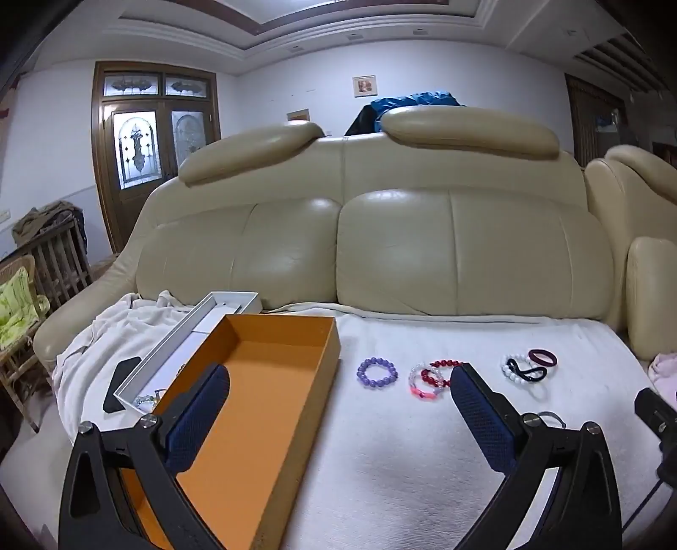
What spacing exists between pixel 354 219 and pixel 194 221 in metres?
0.50

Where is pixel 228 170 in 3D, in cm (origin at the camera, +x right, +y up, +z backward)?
(-34.6, 37.8, -70.7)

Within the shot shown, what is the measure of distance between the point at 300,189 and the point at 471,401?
26.40 inches

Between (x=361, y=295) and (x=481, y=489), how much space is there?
40.5 centimetres

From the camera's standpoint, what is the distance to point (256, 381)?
353 millimetres

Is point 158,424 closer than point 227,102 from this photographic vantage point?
Yes

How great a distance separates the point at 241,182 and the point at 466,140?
0.64 m

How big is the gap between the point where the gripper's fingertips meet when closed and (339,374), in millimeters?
245

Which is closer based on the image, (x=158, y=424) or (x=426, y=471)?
(x=158, y=424)

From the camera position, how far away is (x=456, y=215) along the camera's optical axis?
1.501 ft

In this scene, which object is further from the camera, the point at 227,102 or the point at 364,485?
the point at 227,102

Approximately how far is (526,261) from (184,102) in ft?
13.56

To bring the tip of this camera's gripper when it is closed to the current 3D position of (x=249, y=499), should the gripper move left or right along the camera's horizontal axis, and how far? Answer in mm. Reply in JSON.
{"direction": "left", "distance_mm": 96}

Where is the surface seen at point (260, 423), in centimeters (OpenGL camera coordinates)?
(-9.8, -17.0, -29.0)

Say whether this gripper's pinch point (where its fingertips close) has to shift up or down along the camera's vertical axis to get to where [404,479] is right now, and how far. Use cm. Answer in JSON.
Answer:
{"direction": "down", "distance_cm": 15.9}

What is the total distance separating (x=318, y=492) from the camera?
0.21 m

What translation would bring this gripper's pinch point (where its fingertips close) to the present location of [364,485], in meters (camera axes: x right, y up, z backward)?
(0.028, -0.165, -0.079)

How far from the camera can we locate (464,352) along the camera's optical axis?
36.1 centimetres

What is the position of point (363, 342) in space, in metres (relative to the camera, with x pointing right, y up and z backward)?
(0.042, -0.087, -0.421)

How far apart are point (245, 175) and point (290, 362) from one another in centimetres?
59.9

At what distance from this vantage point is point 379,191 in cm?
56.5

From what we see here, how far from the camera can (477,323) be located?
0.43 m

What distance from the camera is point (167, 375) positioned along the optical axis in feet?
1.22

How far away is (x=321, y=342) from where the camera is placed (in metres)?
0.40

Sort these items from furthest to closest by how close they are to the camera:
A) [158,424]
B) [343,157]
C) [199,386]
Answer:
[343,157]
[199,386]
[158,424]

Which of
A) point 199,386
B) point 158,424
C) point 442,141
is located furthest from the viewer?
point 442,141

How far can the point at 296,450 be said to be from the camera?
0.22m
